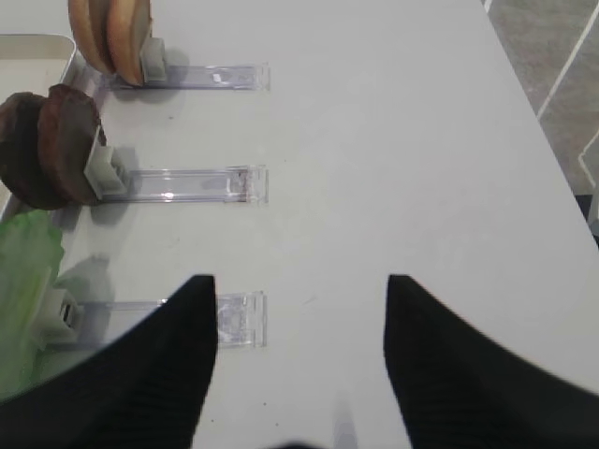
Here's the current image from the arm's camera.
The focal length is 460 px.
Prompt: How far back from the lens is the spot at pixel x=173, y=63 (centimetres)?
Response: Somewhere near 44.3 cm.

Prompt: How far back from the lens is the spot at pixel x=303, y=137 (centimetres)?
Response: Somewhere near 39.9 cm.

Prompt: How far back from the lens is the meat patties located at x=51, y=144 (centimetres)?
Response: Somewhere near 26.7 cm.

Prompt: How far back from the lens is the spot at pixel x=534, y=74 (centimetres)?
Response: Somewhere near 165.6 cm.

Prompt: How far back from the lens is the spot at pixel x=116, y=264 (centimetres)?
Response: Somewhere near 31.5 cm.

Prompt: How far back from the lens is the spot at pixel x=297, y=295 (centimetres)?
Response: Somewhere near 31.1 cm.

